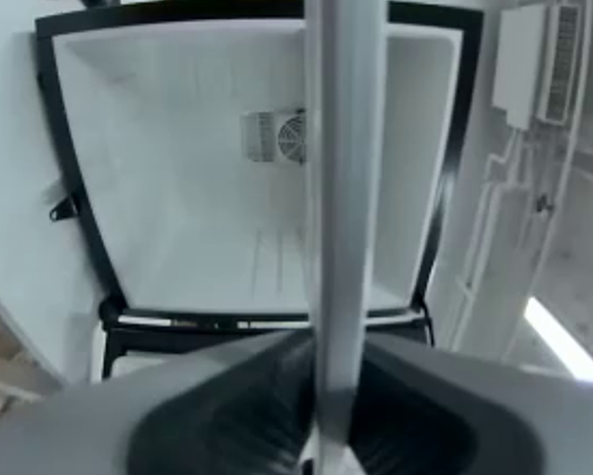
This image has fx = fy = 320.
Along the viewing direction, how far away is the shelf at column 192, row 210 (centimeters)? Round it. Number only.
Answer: 61
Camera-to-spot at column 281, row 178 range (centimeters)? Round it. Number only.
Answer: 58
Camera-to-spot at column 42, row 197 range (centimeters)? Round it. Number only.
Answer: 33
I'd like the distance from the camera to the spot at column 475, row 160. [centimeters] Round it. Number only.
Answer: 300
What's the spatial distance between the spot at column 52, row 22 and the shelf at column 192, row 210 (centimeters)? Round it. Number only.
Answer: 41
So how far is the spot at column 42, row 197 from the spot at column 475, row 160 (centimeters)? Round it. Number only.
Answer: 350
